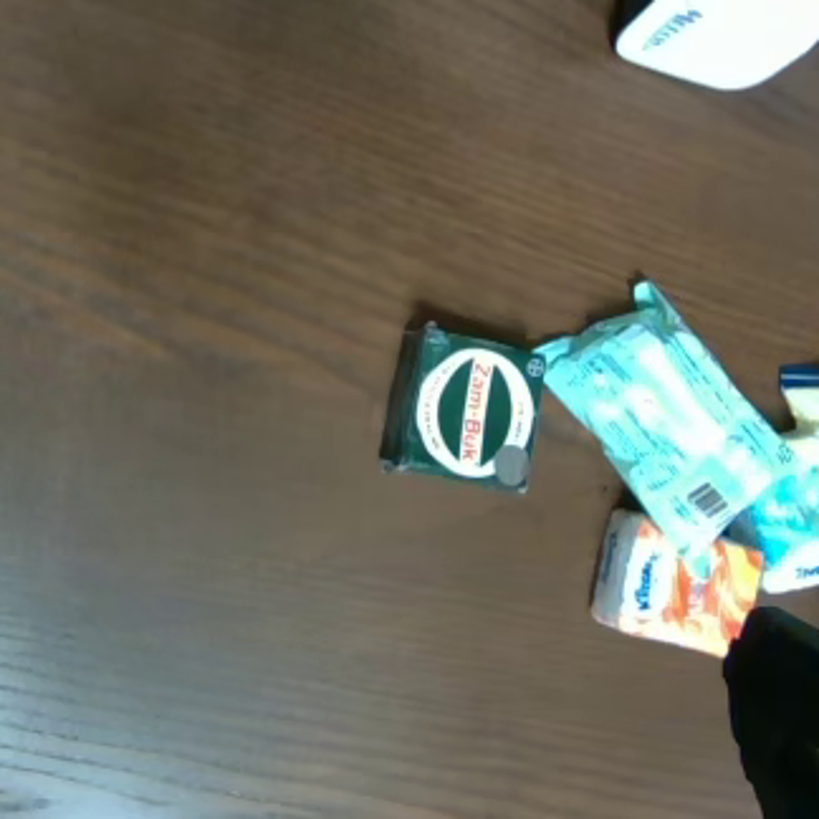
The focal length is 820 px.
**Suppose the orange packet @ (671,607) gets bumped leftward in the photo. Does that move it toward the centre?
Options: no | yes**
yes

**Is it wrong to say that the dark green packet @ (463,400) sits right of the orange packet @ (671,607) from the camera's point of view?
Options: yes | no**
yes

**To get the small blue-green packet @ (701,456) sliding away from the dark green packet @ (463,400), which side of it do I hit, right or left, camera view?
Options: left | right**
left

